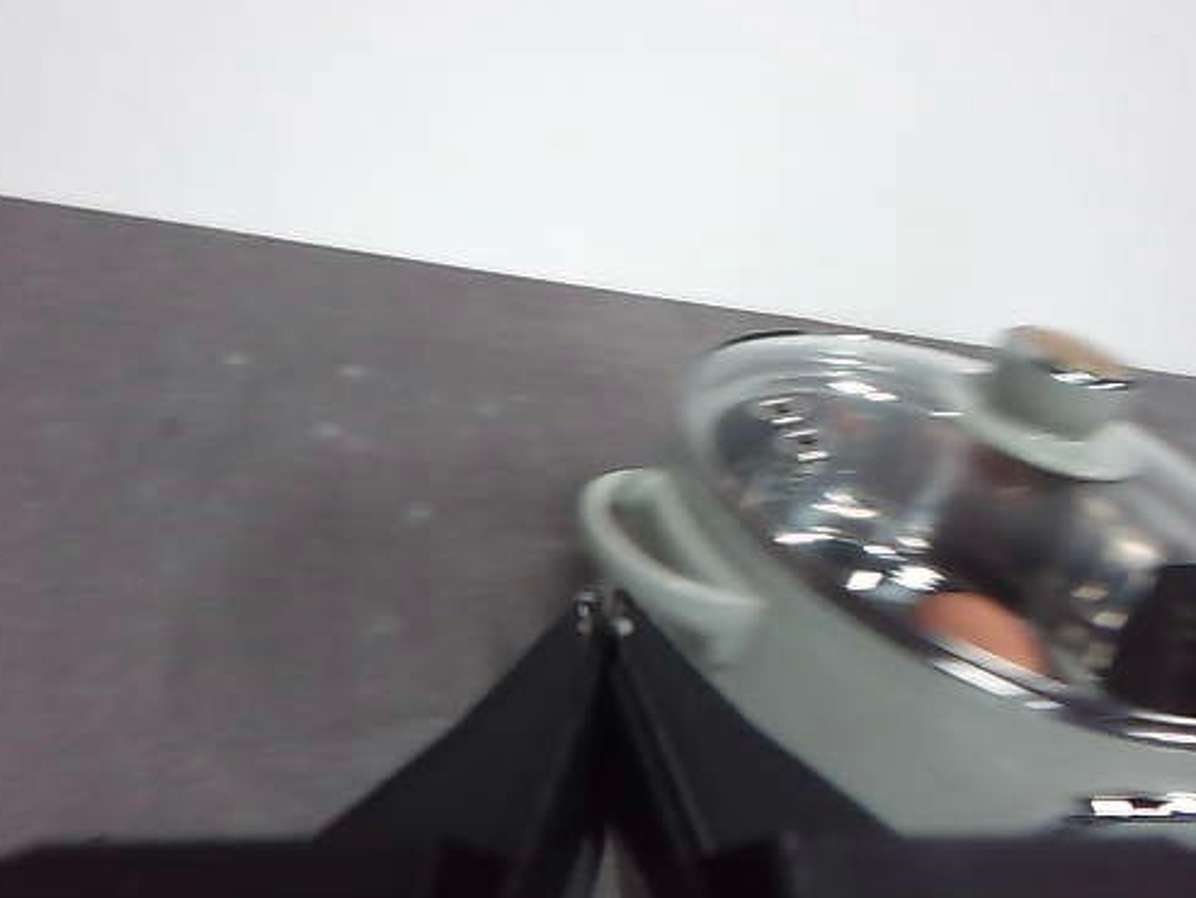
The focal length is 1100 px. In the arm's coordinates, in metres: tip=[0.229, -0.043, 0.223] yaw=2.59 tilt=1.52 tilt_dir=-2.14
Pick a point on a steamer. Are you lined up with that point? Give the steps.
Steamer: pixel (852, 722)
Spot straight below the gripper: below the image
Offset right in the image: about 0.100 m
Offset up in the image: about 0.135 m
Image right, in the arm's axes = (cos(yaw), sin(yaw)) = (cos(2.59), sin(2.59)) = (-0.852, 0.524)
Image up, in the arm's axes = (-sin(yaw), cos(yaw)) = (-0.524, -0.852)
Move = offset right * image right + offset up * image up = 0.100 * (-0.852, 0.524) + 0.135 * (-0.524, -0.852) = (-0.156, -0.063) m
Target = tip + move = (0.229, -0.043) + (-0.156, -0.063) = (0.073, -0.106) m
Length of the move = sqrt((-0.156)^2 + (-0.063)^2) = 0.168 m
Lined up (within 0.02 m)? 0.168 >= 0.02, so no
